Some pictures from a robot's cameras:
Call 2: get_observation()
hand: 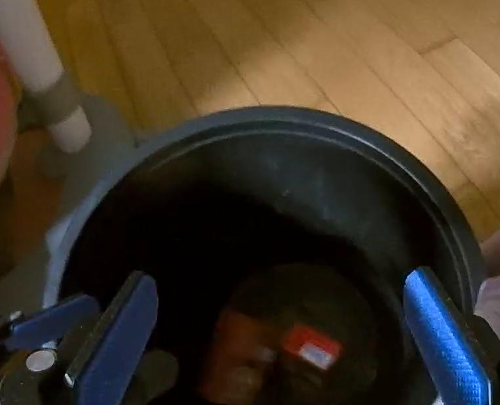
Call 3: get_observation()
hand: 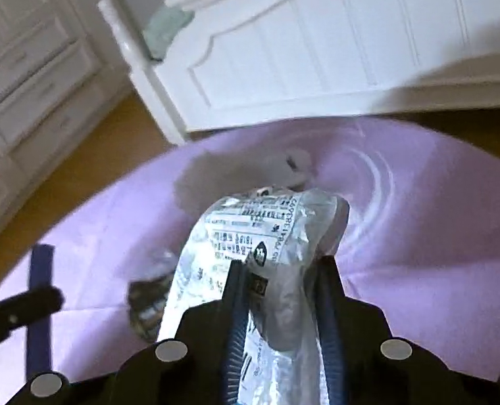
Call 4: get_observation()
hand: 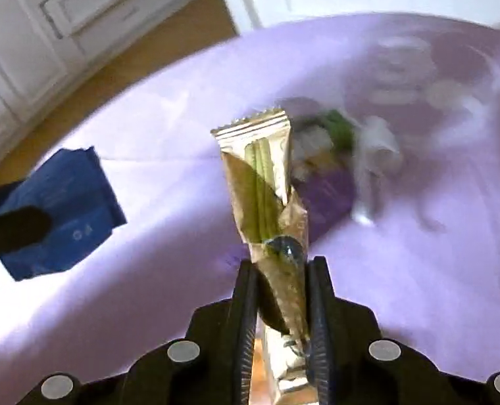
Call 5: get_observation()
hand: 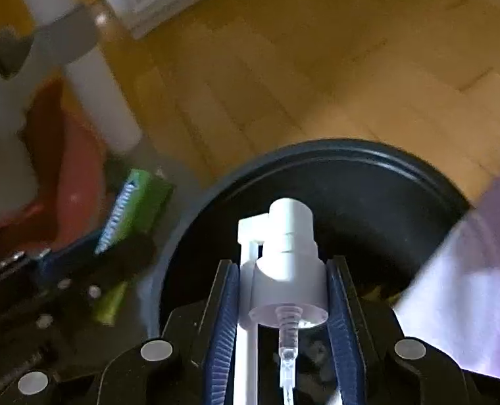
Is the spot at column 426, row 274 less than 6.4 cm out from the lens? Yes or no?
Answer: no
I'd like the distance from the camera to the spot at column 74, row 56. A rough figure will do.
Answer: It's roughly 55 cm from the lens.
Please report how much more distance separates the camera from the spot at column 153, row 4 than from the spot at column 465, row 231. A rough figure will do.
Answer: About 146 cm.
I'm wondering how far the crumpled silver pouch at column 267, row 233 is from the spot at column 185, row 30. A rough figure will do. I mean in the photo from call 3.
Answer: I'd say 111 cm.
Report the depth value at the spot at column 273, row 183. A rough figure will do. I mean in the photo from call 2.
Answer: Around 33 cm.
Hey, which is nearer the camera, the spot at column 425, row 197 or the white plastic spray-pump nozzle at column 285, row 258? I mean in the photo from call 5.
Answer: The white plastic spray-pump nozzle at column 285, row 258 is nearer the lens.
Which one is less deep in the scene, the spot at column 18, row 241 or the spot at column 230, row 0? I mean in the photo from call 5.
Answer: The spot at column 18, row 241, by the look of it.
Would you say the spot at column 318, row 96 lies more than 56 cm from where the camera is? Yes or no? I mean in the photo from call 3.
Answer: yes
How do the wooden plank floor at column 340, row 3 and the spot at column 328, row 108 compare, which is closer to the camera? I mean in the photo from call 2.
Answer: It looks like the spot at column 328, row 108 is nearer.
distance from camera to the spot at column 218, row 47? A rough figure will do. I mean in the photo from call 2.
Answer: Approximately 92 cm.
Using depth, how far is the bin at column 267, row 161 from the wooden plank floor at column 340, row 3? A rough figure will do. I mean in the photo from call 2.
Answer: ~79 cm
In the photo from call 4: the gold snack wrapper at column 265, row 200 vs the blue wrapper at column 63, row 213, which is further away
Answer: It's the blue wrapper.
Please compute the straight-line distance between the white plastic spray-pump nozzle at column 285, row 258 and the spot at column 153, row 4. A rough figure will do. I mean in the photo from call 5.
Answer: Looks like 180 cm.
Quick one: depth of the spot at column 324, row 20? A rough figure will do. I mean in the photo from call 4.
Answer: About 38 cm.
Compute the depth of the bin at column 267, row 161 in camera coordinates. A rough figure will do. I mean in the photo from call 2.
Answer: The camera is 31 cm from the bin at column 267, row 161.
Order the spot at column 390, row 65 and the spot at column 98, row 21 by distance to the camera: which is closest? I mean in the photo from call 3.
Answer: The spot at column 390, row 65, I think.
